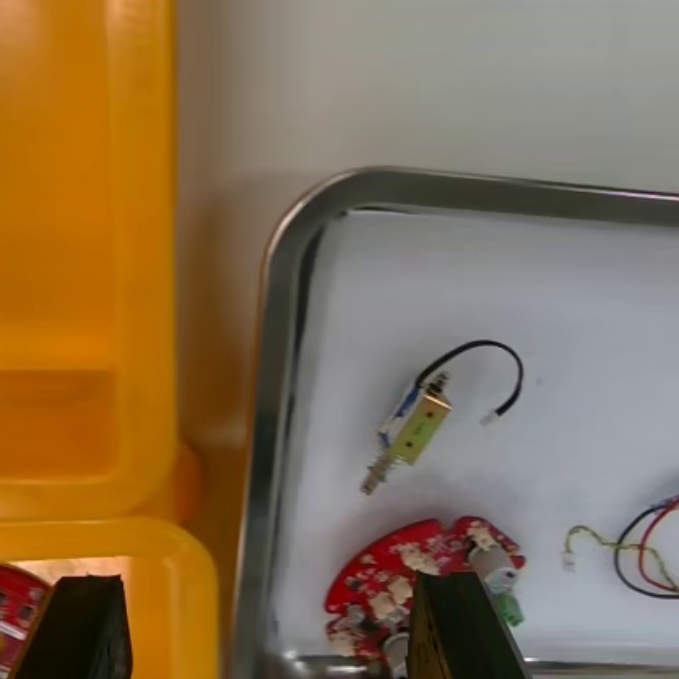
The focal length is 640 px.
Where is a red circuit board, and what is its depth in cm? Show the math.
Location: (374, 595)
Endpoints: (327, 632), (492, 526)
Span in the image = √((492 − 327)² + (632 − 526)²) = 196 px
True span ≈ 8.7 cm
Distance from the camera = focal length × true span ÷ span in the image = 640 × 8.7 ÷ 196 = 28.4 cm
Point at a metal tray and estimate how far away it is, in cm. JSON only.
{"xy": [273, 674], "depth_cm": 29.2}
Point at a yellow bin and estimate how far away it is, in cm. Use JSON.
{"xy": [36, 273], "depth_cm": 23.5}
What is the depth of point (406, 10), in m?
0.223
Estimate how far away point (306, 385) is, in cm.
25.8
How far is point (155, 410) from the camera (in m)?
0.186
